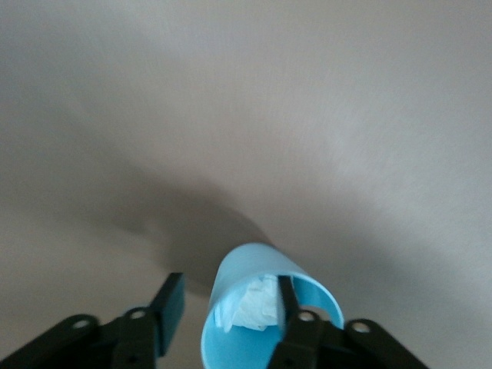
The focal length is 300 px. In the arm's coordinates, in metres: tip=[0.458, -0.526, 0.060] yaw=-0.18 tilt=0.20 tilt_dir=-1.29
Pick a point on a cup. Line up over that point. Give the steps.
Cup: at (254, 338)
Where the gripper would land: (227, 263)
Error right in the picture ≈ 0.015 m
Error up in the picture ≈ -0.045 m
Picture right, in the arm's axes = (cos(yaw), sin(yaw)) = (cos(-0.18), sin(-0.18)) = (0.984, -0.179)
Picture up, in the arm's axes = (-sin(yaw), cos(yaw)) = (0.179, 0.984)
Move = error right · picture right + error up · picture up = 0.015 · (0.984, -0.179) + (-0.045) · (0.179, 0.984) = (0.007, -0.047) m
Target = tip + move = (0.458, -0.526) + (0.007, -0.047) = (0.465, -0.573) m
Length of the move = √(0.007² + (-0.047)²) = 0.048 m
Already lined up (within 0.02 m)? 0.048 ≥ 0.02, so no
